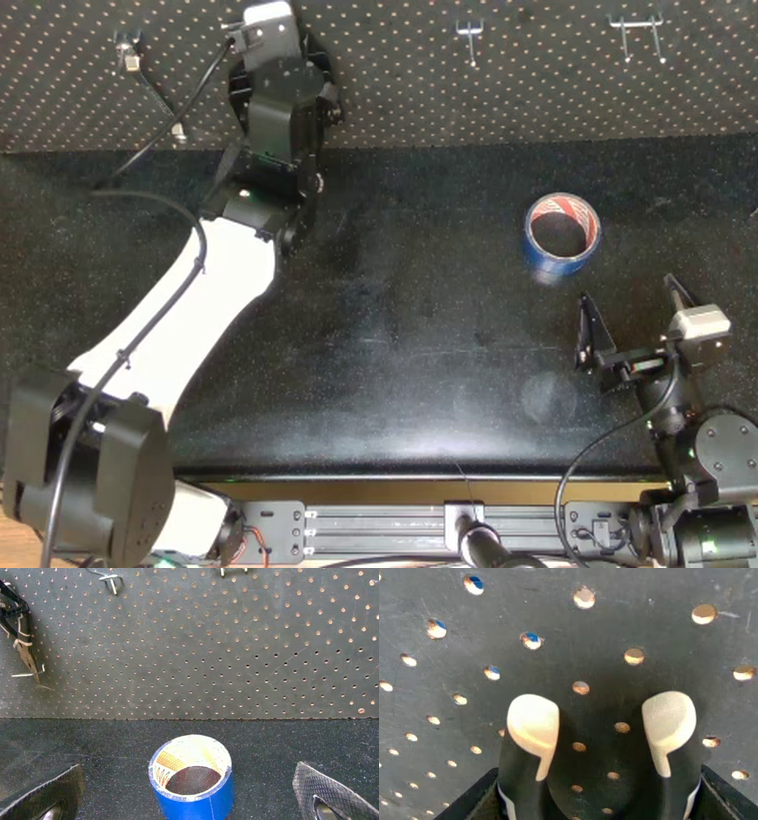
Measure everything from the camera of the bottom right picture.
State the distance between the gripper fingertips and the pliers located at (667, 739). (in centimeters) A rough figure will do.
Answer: 4
